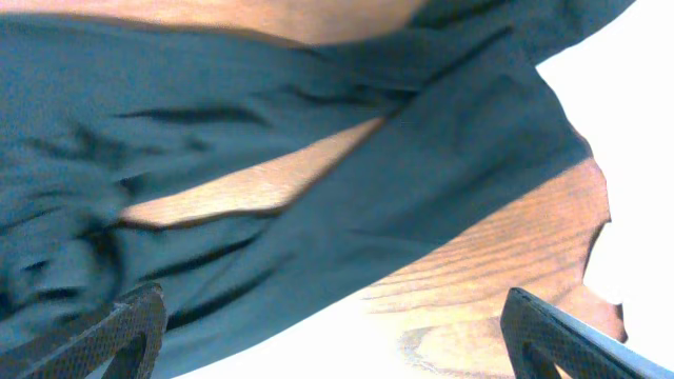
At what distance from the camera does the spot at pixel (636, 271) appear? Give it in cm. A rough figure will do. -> 27 cm
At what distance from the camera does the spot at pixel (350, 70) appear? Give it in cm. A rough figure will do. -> 28 cm
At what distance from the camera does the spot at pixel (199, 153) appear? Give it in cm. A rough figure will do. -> 28 cm
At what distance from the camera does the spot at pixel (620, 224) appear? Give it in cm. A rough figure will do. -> 28 cm
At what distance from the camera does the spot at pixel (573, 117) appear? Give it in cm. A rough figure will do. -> 28 cm
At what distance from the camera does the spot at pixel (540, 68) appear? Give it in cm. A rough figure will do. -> 28 cm
